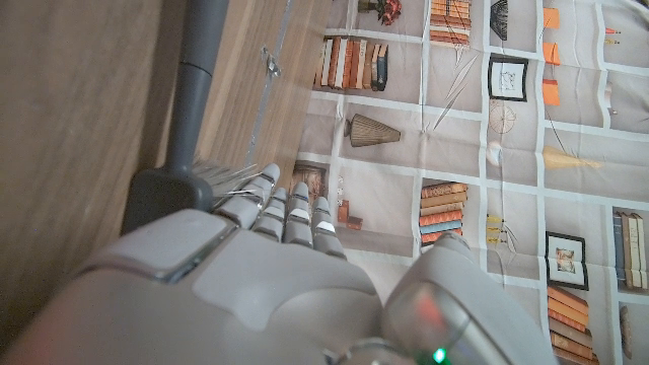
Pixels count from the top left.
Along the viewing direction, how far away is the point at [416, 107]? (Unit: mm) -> 547 millimeters
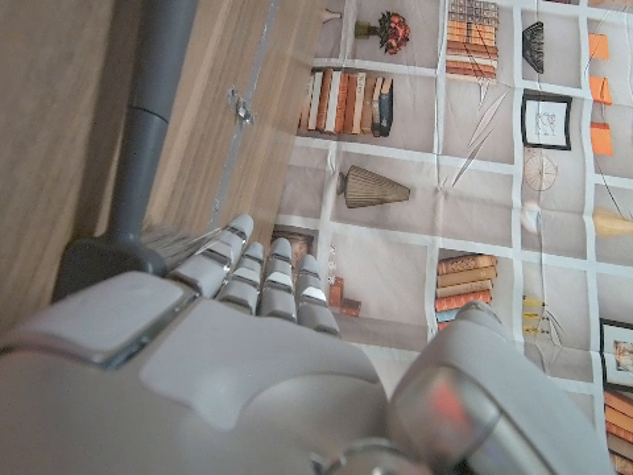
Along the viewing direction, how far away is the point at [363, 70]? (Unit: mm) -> 604 millimeters
